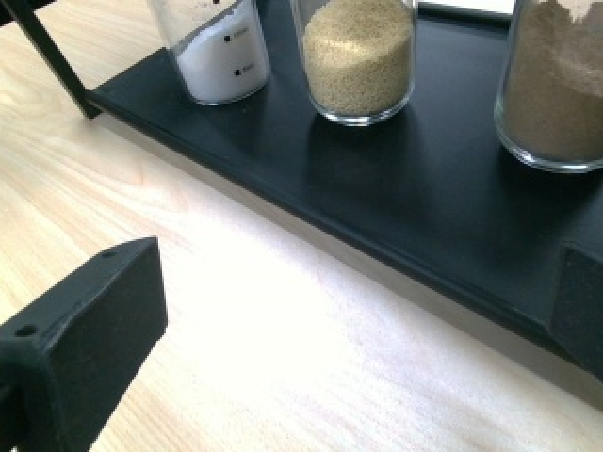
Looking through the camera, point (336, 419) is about 0.14 meters away.
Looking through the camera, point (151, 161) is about 0.25 meters away.
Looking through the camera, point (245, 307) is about 0.18 meters away.
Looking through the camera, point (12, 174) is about 0.27 meters away.
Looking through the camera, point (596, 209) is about 0.16 meters away.
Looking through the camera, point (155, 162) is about 0.25 meters away.
